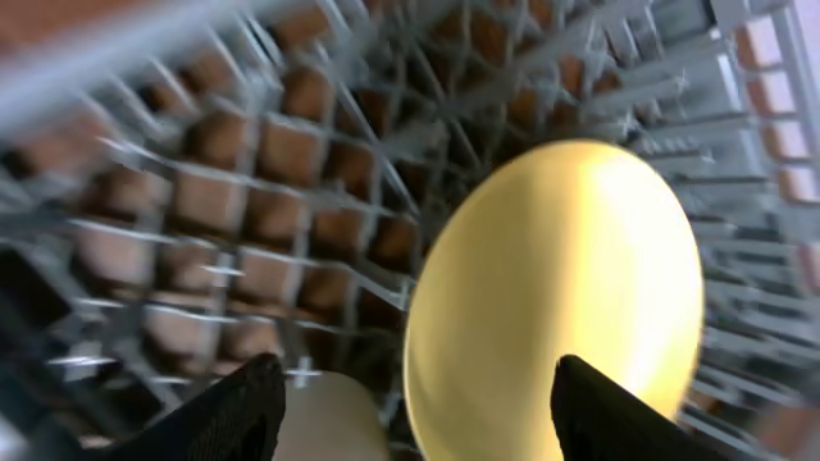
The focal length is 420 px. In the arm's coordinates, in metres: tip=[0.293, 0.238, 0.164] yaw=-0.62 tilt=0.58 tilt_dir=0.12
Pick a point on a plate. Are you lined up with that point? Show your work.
Plate: at (564, 282)
Where the gripper would land: (287, 266)
Error right in the image: about 0.137 m
Error up in the image: about -0.004 m
Image right, in the arm's axes = (cos(yaw), sin(yaw)) = (cos(-0.62), sin(-0.62)) = (0.814, -0.581)
Image up, in the arm's axes = (-sin(yaw), cos(yaw)) = (0.581, 0.814)
Move = error right * image right + error up * image up = 0.137 * (0.814, -0.581) + (-0.004) * (0.581, 0.814) = (0.109, -0.083) m
Target = tip + move = (0.293, 0.238) + (0.109, -0.083) = (0.402, 0.155) m
Distance to move = sqrt(0.109^2 + (-0.083)^2) = 0.137 m
Lined up (within 0.02 m)? 0.137 >= 0.02, so no
